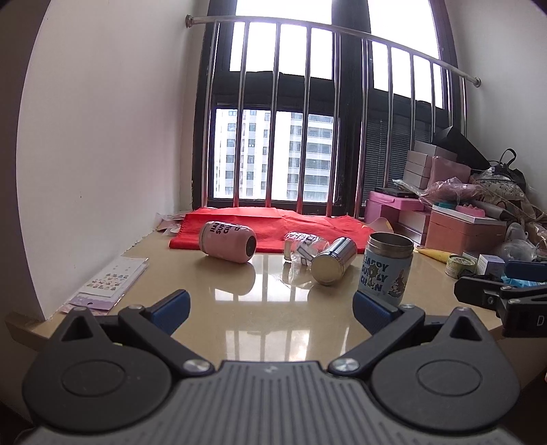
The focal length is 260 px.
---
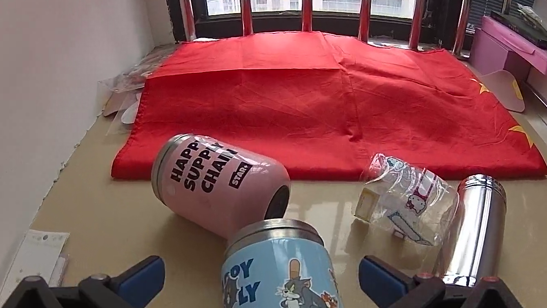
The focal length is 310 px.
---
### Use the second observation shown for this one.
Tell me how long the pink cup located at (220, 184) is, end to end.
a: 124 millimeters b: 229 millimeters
a: 124 millimeters

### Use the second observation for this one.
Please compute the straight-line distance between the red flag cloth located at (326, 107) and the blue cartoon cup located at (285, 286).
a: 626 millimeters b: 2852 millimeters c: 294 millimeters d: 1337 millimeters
c: 294 millimeters

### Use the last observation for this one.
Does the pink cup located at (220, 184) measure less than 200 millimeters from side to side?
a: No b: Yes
b: Yes

